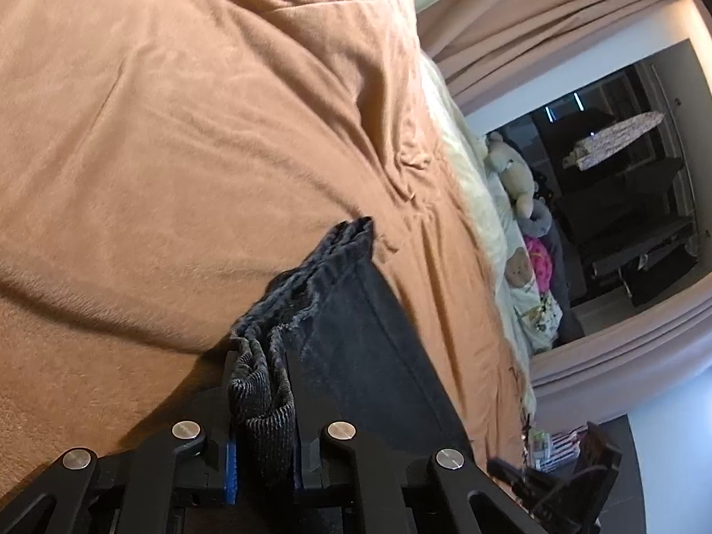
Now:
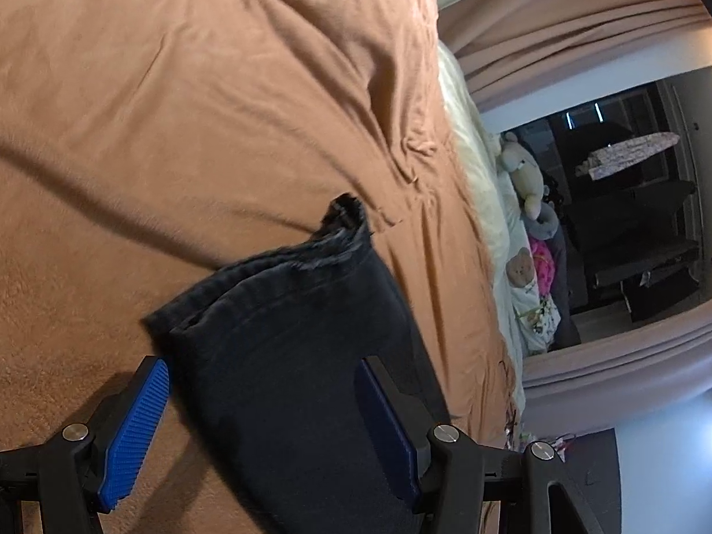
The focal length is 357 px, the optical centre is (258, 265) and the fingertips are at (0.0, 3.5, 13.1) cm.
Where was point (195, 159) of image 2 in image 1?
[169, 212]
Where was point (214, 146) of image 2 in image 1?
[191, 192]
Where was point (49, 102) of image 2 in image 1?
out of view
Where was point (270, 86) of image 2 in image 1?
[252, 111]
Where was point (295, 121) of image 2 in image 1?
[284, 150]
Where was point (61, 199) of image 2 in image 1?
out of view
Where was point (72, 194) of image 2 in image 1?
[6, 289]
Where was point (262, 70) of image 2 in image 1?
[241, 93]
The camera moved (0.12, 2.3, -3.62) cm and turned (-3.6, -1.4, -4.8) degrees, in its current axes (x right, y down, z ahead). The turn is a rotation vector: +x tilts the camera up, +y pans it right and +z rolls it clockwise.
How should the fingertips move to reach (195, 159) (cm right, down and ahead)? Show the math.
Same point in image 1: (169, 212)
Lens distortion: too large to triangulate
Depth by eye ≈ 18.9 cm
Right of the camera ≈ -3.5 cm
Down from the camera ≈ -5.9 cm
Offset = (right, down, depth) − fingertips = (-3.5, -5.9, 18.9) − (0.0, 3.5, 13.1) = (-3.5, -9.4, 5.8) cm
Between the fingers? no
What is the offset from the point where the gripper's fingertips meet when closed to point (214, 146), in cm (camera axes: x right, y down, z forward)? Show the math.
Same point in image 1: (191, 192)
Lens distortion: too large to triangulate
Depth by eye ≈ 20.3 cm
Right of the camera ≈ -2.6 cm
Down from the camera ≈ -7.1 cm
Offset = (right, down, depth) − fingertips = (-2.6, -7.1, 20.3) − (0.0, 3.5, 13.1) = (-2.6, -10.6, 7.2) cm
Between the fingers? no
